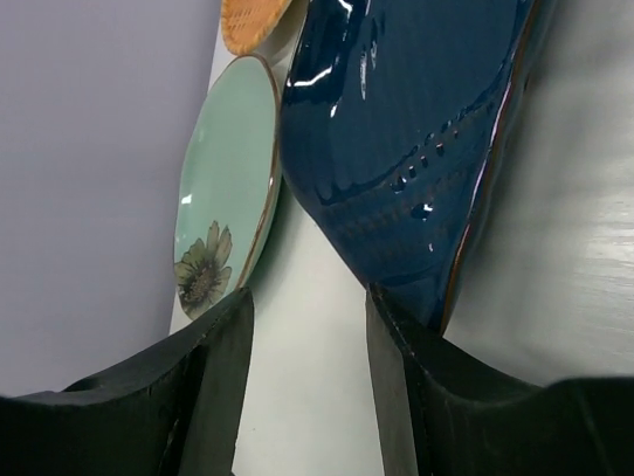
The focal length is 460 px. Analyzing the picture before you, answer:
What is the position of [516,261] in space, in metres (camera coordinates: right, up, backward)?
(0.063, -0.007, -0.144)

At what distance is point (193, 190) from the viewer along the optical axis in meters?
0.420

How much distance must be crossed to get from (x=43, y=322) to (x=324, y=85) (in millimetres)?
378

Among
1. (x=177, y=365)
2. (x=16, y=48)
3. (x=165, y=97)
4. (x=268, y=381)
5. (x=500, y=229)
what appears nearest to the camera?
(x=177, y=365)

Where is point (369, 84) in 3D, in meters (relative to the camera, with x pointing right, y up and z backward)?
(0.020, 0.060, -0.181)

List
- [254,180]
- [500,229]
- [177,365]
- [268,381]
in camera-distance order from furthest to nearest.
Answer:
[254,180] > [268,381] > [500,229] > [177,365]

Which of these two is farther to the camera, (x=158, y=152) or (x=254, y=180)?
(x=158, y=152)

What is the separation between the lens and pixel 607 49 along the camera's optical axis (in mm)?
129

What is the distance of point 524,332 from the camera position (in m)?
0.137

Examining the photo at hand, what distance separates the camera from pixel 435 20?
0.155 metres

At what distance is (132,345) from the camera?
0.475 meters

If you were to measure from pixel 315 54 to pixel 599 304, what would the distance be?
6.12 inches

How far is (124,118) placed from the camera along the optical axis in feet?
1.538

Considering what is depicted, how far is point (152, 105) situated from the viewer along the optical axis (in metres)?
0.482

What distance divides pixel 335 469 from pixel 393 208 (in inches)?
4.91

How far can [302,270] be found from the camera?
261 mm

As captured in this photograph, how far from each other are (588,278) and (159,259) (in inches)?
17.15

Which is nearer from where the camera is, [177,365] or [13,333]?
[177,365]

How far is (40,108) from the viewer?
433 millimetres

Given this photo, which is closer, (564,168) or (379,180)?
(564,168)

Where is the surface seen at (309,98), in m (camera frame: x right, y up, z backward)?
(-0.003, 0.063, -0.208)

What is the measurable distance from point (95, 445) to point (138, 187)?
45.8 centimetres

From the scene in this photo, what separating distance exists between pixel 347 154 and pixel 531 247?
0.077 meters
